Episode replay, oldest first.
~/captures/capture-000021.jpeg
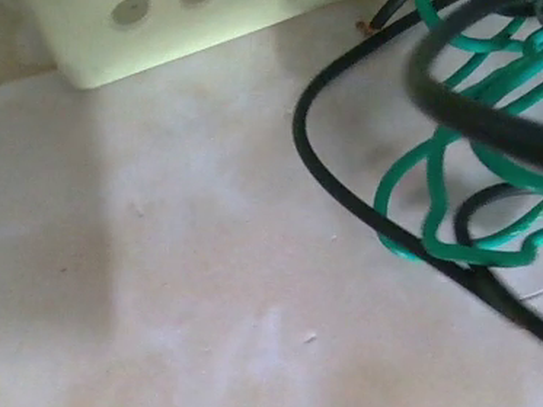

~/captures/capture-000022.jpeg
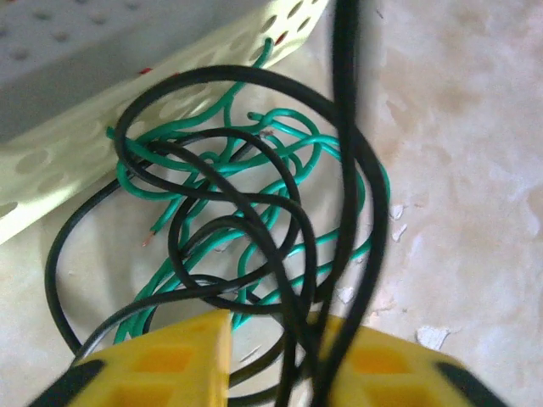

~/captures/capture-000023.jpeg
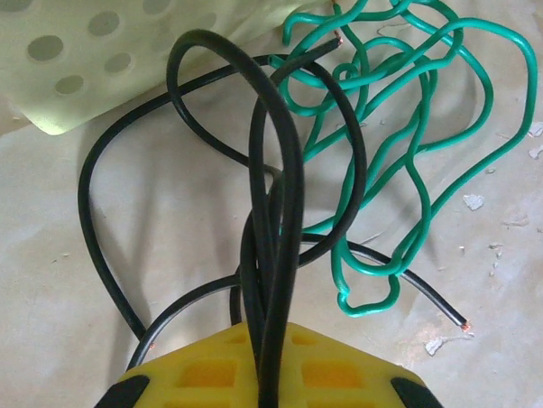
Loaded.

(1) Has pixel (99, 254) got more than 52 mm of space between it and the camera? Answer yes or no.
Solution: Yes.
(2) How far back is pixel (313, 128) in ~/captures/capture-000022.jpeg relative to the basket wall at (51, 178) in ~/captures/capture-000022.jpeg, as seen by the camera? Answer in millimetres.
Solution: 45 mm.
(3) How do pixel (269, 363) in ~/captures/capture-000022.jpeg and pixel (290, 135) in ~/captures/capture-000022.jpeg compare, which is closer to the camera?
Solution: Pixel (269, 363) in ~/captures/capture-000022.jpeg.
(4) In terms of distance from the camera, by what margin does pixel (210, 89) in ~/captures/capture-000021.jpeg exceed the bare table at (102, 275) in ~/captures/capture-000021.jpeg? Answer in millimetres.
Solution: 22 mm.
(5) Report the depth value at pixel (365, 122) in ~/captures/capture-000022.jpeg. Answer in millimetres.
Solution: 167 mm.
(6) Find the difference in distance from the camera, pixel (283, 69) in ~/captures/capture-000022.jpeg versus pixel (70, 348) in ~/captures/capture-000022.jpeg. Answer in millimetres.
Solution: 55 mm.
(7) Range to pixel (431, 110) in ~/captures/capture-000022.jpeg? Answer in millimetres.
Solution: 180 mm.
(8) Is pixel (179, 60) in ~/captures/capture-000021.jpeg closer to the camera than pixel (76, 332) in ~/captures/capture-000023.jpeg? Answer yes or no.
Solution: No.
